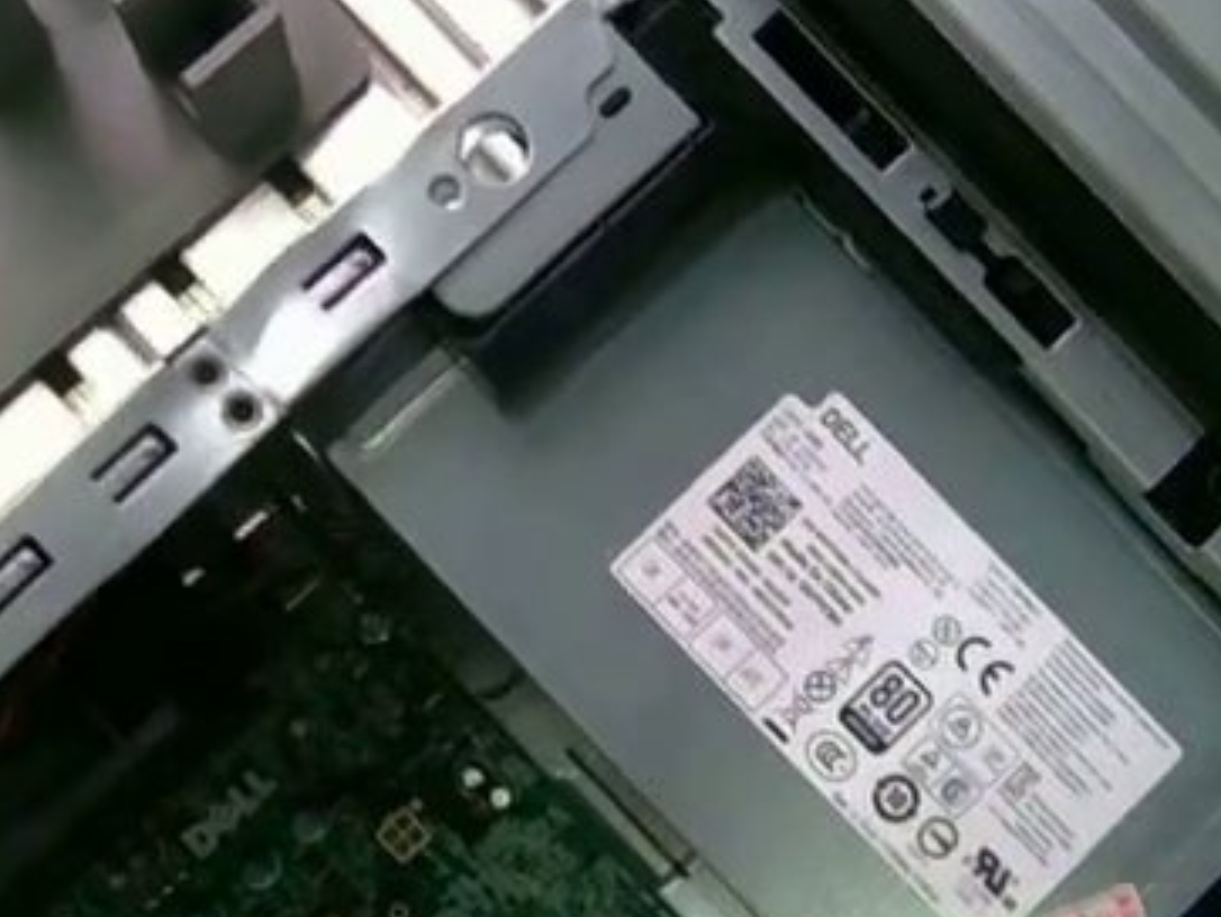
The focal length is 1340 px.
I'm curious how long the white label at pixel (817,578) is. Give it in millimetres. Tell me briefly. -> Maybe 78 millimetres.
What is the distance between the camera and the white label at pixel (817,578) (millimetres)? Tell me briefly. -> 193 millimetres or so.
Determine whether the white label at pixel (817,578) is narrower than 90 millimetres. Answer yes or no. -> Yes.
